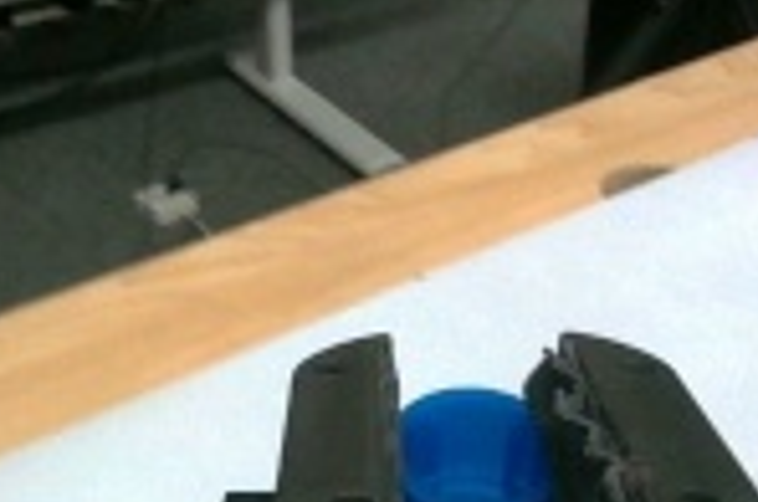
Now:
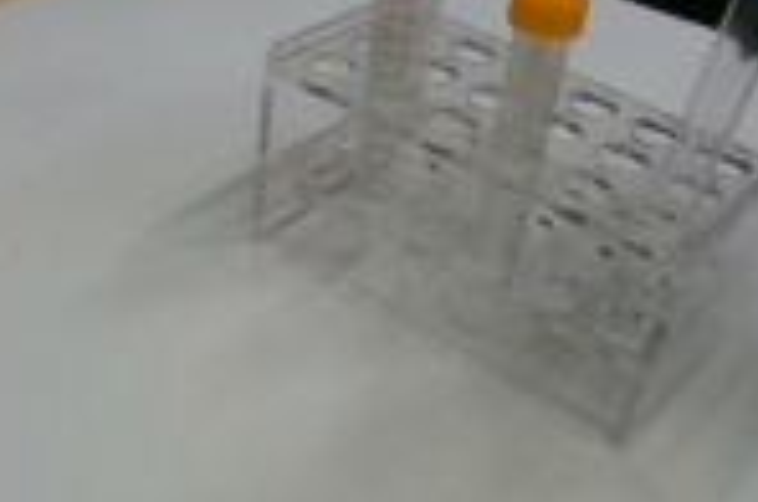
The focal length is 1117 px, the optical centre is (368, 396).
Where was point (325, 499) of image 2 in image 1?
out of view
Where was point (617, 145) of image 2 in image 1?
out of view
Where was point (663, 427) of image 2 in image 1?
out of view
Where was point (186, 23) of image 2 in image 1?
out of view
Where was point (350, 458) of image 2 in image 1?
out of view
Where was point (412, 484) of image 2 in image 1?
out of view
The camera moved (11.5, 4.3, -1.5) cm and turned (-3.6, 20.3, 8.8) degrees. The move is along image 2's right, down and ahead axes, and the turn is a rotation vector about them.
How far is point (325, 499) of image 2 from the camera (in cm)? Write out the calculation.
Match in image 1: out of view, so can't triangulate
Depth by eye ~ 31.7 cm
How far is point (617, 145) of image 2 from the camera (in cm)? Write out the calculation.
Match in image 1: out of view, so can't triangulate
Depth by eye ~ 35.1 cm
